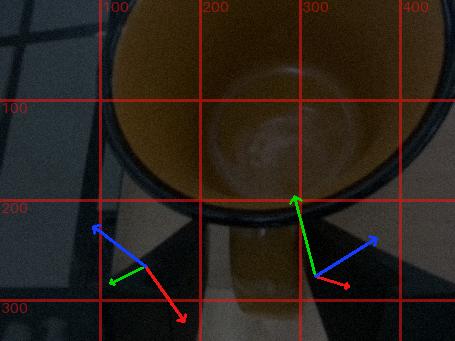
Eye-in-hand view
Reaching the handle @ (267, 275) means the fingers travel 0.5 centimetres right, 1.3 centimetres down and 1.0 centimetres back.
